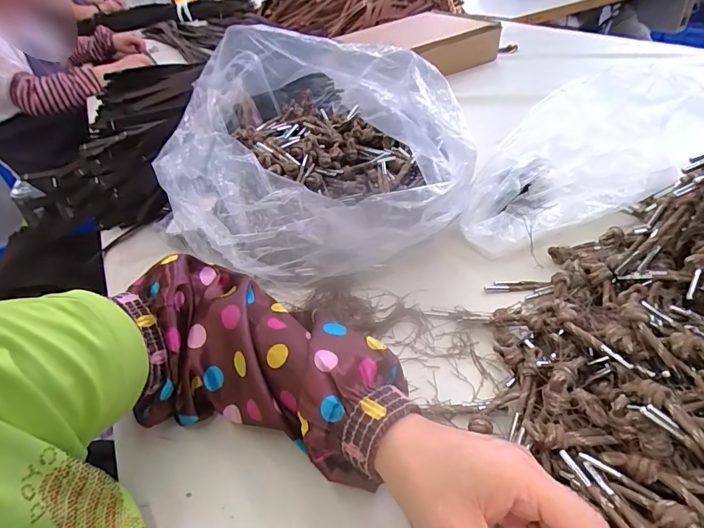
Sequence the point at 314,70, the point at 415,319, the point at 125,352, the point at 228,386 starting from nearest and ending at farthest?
the point at 125,352, the point at 228,386, the point at 415,319, the point at 314,70

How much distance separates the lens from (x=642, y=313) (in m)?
0.281

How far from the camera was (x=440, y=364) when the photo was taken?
1.198ft

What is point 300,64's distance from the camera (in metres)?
0.619

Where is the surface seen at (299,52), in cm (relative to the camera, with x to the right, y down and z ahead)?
(-7.6, -30.3, 58.9)

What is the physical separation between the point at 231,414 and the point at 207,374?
1.51 inches

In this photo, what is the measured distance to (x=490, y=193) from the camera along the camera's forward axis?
0.471 meters

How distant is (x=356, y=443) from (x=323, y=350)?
60 mm

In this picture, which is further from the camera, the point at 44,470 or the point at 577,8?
the point at 577,8

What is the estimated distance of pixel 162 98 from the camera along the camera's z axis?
0.742 metres

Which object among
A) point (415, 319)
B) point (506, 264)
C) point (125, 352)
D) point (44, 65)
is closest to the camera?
point (125, 352)

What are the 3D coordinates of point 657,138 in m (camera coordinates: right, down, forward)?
(0.355, -0.146, 0.478)

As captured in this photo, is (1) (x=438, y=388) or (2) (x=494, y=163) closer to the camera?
(1) (x=438, y=388)

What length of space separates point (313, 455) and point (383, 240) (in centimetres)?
20.6

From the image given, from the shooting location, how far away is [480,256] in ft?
1.501

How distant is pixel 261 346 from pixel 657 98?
0.510m

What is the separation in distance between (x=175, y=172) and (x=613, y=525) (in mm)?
515

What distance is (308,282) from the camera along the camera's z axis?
0.426m

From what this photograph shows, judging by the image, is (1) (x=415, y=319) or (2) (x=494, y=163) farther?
(2) (x=494, y=163)

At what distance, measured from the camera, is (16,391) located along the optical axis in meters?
0.217

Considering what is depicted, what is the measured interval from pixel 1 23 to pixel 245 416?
1.959 m

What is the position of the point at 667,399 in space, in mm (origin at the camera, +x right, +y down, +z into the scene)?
(191, 82, 251)

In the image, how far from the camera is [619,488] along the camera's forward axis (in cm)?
24.3
